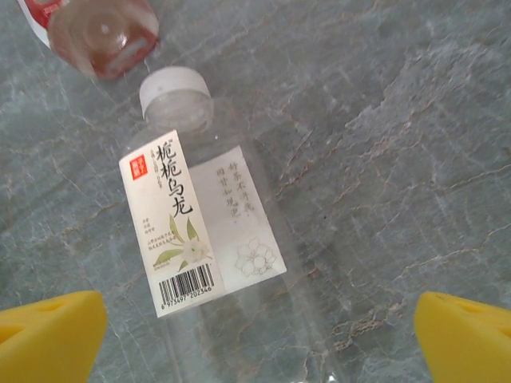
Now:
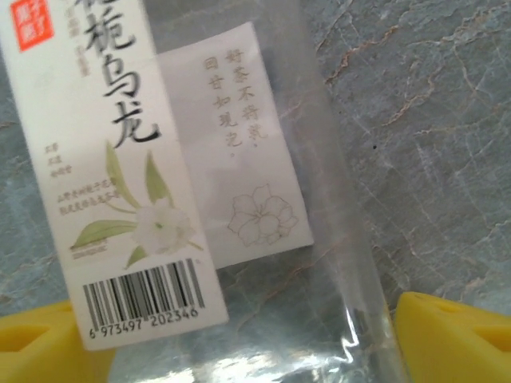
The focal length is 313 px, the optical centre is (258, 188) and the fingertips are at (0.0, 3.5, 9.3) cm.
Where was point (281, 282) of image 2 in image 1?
[267, 302]
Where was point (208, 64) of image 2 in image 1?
[219, 172]
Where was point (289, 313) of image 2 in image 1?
[272, 323]
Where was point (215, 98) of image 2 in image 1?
[224, 190]
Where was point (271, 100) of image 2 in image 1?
[254, 188]
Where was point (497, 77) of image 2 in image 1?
[398, 175]
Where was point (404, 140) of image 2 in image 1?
[343, 213]
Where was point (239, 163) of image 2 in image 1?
[239, 226]
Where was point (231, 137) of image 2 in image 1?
[233, 211]
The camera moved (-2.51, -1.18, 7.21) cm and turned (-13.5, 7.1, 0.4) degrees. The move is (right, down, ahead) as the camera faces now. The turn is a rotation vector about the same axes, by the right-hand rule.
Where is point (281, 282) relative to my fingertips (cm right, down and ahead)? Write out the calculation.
Same point in image 1: (267, 302)
Lens distortion: small
Corrected for the turn = (267, 302) rotated by (13.5, -7.1, -0.4) degrees = (229, 224)
Shift in y = 224 - 282 = -58 px
Pixels from centre = 224 - 188 = 36 px
Depth = (focal length * move down - pixels from centre * move ahead) / shift = (313 * (-1.18) - 36 * 7.21) / (-58) = (-369.34 - 259.56) / (-58) = -628.9 / (-58) = 10.8 cm
Right of the camera = (x - centre x) * depth / focal length = (281 - 258) * 10.8 / 313 = 0.8 cm
Down from the camera = (y - centre y) * depth / focal length = (282 - 188) * 10.8 / 313 = 3.2 cm
From the fingertips = (right, down, depth) - fingertips = (0.8, 3.2, 10.8) - (0.0, 3.5, 9.3) = (0.8, -0.3, 1.5) cm
Between the fingers? maybe
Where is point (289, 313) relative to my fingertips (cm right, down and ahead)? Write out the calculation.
Same point in image 1: (272, 323)
Lens distortion: small
Corrected for the turn = (272, 323) rotated by (13.5, -7.1, -0.4) degrees = (234, 242)
Shift in y = 242 - 313 = -71 px
Pixels from centre = 242 - 188 = 54 px
Depth = (focal length * move down - pixels from centre * move ahead) / shift = (313 * (-1.18) - 54 * 7.21) / (-71) = (-369.34 - 389.34) / (-71) = -758.68 / (-71) = 10.7 cm
Right of the camera = (x - centre x) * depth / focal length = (289 - 258) * 10.7 / 313 = 1.1 cm
Down from the camera = (y - centre y) * depth / focal length = (313 - 188) * 10.7 / 313 = 4.3 cm
From the fingertips = (right, down, depth) - fingertips = (1.1, 4.3, 10.7) - (0.0, 3.5, 9.3) = (1.1, 0.8, 1.4) cm
Between the fingers? maybe
